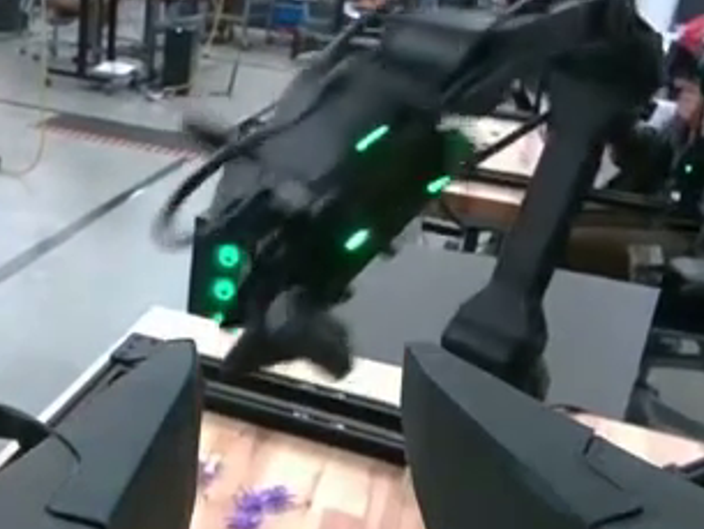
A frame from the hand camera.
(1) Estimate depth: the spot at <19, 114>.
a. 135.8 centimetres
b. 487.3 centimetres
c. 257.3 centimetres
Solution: b.
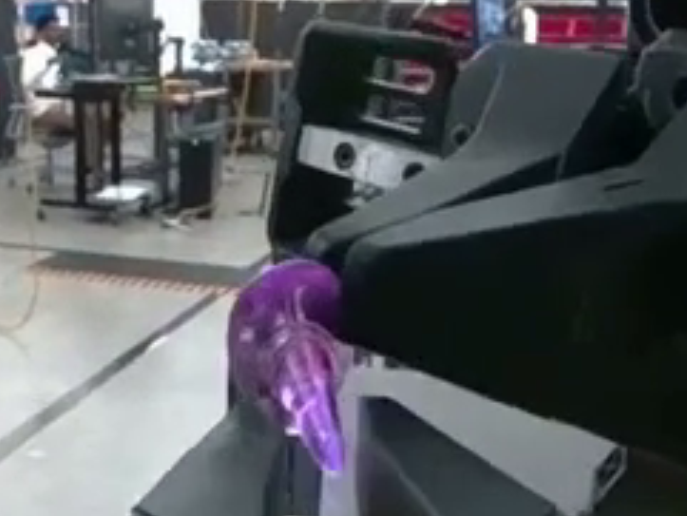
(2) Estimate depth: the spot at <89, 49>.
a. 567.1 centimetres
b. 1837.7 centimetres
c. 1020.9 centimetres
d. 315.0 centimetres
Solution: a.
